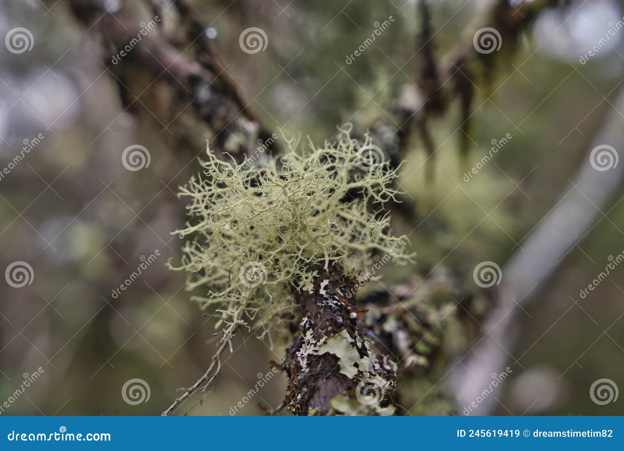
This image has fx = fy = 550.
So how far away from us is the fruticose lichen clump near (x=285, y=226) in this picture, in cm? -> 15.8
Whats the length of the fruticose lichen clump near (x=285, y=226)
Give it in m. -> 0.070
